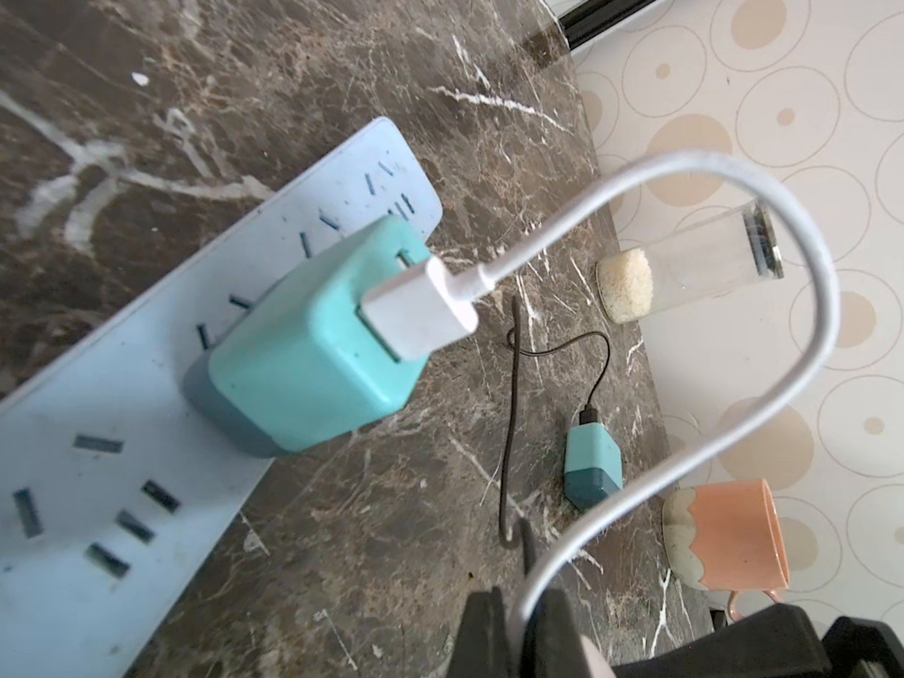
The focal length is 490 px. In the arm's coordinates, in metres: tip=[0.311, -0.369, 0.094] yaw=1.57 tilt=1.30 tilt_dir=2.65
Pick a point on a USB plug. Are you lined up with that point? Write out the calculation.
USB plug: pixel (419, 309)
Spot straight below the gripper: (252, 628)
Gap right in the picture ≈ -0.039 m (measured in the arm's xy plane; from this camera angle, the point appears right of the landing spot)
Gap up in the picture ≈ 0.043 m
Picture right, in the arm's axes = (cos(yaw), sin(yaw)) = (cos(1.57), sin(1.57)) = (0.001, 1.000)
Picture up, in the arm's axes = (-sin(yaw), cos(yaw)) = (-1.000, 0.001)
Move = gap right × picture right + gap up × picture up = -0.039 × (0.001, 1.000) + 0.043 × (-1.000, 0.001) = (-0.043, -0.039) m
New position = tip + move = (0.311, -0.369) + (-0.043, -0.039) = (0.268, -0.408) m
Distance to move = √((-0.043)² + (-0.039)²) = 0.058 m
Lined up (within 0.02 m)? 0.058 ≥ 0.02, so no
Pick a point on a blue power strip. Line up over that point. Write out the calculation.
Blue power strip: pixel (49, 448)
Spot straight below the gripper: (252, 628)
Gap right in the picture ≈ -0.064 m
Gap up in the picture ≈ 0.023 m
Picture right, in the arm's axes = (cos(yaw), sin(yaw)) = (cos(1.57), sin(1.57)) = (0.001, 1.000)
Picture up, in the arm's axes = (-sin(yaw), cos(yaw)) = (-1.000, 0.001)
Move = gap right × picture right + gap up × picture up = -0.064 × (0.001, 1.000) + 0.023 × (-1.000, 0.001) = (-0.023, -0.064) m
New position = tip + move = (0.311, -0.369) + (-0.023, -0.064) = (0.288, -0.433) m
Distance to move = √((-0.023)² + (-0.064)²) = 0.068 m
Lined up before the move (within 0.02 m)? 0.068 ≥ 0.02, so no
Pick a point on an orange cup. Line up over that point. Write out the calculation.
Orange cup: pixel (728, 538)
Spot straight below the gripper: (252, 628)
Gap right in the picture ≈ 0.393 m
Gap up in the picture ≈ 0.075 m
Picture right, in the arm's axes = (cos(yaw), sin(yaw)) = (cos(1.57), sin(1.57)) = (0.001, 1.000)
Picture up, in the arm's axes = (-sin(yaw), cos(yaw)) = (-1.000, 0.001)
Move = gap right × picture right + gap up × picture up = 0.393 × (0.001, 1.000) + 0.075 × (-1.000, 0.001) = (-0.075, 0.393) m
New position = tip + move = (0.311, -0.369) + (-0.075, 0.393) = (0.236, 0.024) m
Distance to move = √((-0.075)² + 0.393²) = 0.400 m
Lined up before the move (within 0.02 m)? 0.400 ≥ 0.02, so no
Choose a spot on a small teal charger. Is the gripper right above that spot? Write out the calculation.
Small teal charger: pixel (594, 469)
Spot straight below the gripper: (252, 628)
Gap right in the picture ≈ 0.188 m
Gap up in the picture ≈ 0.085 m
Picture right, in the arm's axes = (cos(yaw), sin(yaw)) = (cos(1.57), sin(1.57)) = (0.001, 1.000)
Picture up, in the arm's axes = (-sin(yaw), cos(yaw)) = (-1.000, 0.001)
Move = gap right × picture right + gap up × picture up = 0.188 × (0.001, 1.000) + 0.085 × (-1.000, 0.001) = (-0.085, 0.188) m
New position = tip + move = (0.311, -0.369) + (-0.085, 0.188) = (0.226, -0.181) m
Distance to move = √((-0.085)² + 0.188²) = 0.206 m
Lined up (within 0.02 m)? 0.206 ≥ 0.02, so no
